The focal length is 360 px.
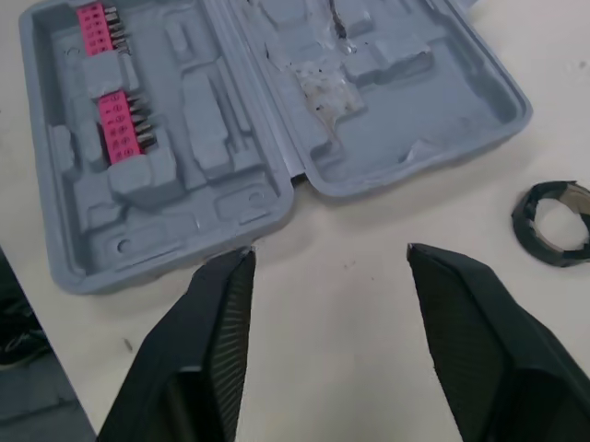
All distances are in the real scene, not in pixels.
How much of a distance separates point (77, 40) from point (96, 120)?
3.11 inches

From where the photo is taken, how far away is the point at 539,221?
185 millimetres

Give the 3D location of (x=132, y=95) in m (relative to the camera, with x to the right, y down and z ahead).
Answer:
(-0.099, -0.076, 0.215)

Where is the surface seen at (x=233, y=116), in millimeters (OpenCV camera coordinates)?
(-36, -60, 206)

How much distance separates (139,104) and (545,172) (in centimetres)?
23.3

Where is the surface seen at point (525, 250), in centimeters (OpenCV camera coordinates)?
(11.5, 1.5, 18.0)

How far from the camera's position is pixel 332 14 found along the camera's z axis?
0.770ft

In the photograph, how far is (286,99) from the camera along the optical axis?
8.15 inches

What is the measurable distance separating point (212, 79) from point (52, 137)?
3.83 inches

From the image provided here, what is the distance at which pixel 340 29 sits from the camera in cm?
22.7

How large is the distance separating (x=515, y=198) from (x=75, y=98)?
25.9 centimetres

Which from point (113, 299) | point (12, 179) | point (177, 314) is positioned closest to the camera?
point (177, 314)

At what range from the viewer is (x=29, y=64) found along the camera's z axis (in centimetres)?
21.6

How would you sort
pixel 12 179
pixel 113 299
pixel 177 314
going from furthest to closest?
1. pixel 12 179
2. pixel 113 299
3. pixel 177 314

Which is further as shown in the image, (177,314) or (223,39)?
(223,39)

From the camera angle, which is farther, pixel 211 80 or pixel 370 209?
pixel 211 80

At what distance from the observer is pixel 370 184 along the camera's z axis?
0.176 m

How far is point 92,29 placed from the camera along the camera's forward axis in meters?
0.227

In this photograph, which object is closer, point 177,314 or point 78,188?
point 177,314

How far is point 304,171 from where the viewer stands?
7.26 inches

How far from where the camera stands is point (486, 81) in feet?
0.656

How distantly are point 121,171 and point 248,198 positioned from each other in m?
0.067

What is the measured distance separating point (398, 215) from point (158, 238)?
122 millimetres
